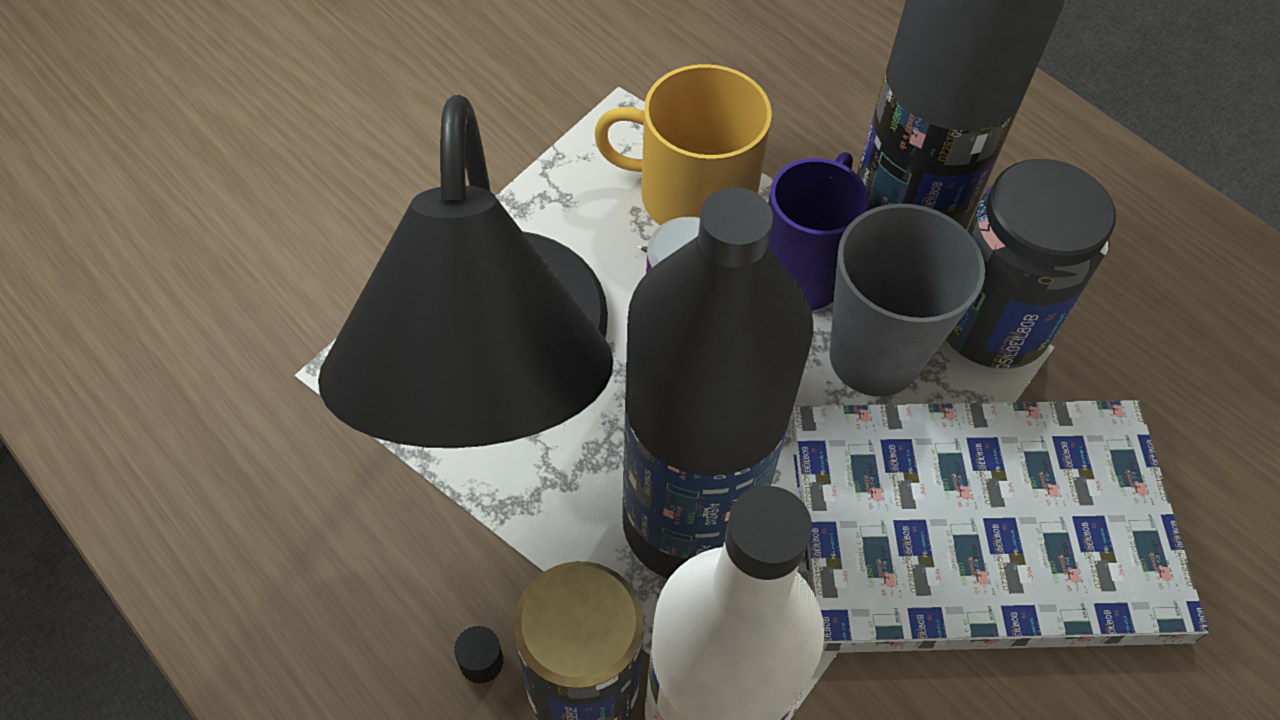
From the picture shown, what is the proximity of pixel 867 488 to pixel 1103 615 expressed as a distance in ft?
0.518

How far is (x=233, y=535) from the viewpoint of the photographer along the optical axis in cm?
72.3

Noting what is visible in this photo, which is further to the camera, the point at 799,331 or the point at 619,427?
the point at 619,427

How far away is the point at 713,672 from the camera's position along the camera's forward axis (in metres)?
0.477

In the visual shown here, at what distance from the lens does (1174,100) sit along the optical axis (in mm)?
1976

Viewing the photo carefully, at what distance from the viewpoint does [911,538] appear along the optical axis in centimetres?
70.9

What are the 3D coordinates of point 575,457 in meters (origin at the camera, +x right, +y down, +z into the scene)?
(-0.043, 0.065, 0.755)

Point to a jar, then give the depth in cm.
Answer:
(1032, 259), 69.5 cm

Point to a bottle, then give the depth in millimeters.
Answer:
(708,380), 508 millimeters

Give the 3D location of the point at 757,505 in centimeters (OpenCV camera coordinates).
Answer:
(4.3, 5.3, 41.2)

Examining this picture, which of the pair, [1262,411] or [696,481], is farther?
[1262,411]

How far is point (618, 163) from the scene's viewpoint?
0.856m

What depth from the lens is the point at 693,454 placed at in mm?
562

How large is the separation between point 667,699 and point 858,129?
54.4 centimetres

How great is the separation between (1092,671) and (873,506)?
0.532 feet

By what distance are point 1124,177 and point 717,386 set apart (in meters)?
0.543

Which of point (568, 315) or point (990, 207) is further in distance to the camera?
point (990, 207)

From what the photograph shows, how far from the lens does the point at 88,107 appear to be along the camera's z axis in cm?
90.9

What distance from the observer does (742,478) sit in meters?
0.590
